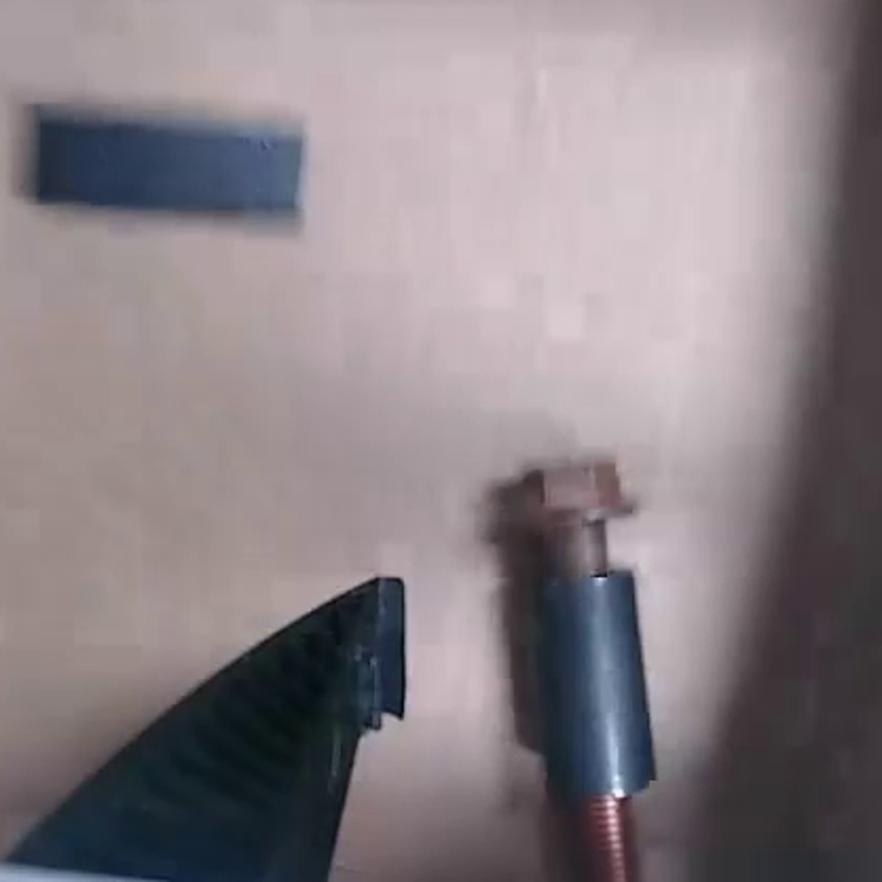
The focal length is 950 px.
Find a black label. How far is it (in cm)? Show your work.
Pixel: (163, 159)
Edges: (27, 151), (303, 174)
Apparent span = √((303 − 27)² + (174 − 151)²) = 277 px
Actual span ≈ 5.0 cm
Depth = focal length × actual span / apparent span = 950 × 5.0 / 277 = 17.1 cm
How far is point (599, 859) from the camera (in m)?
0.16
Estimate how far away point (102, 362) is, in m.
0.17
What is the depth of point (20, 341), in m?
0.17
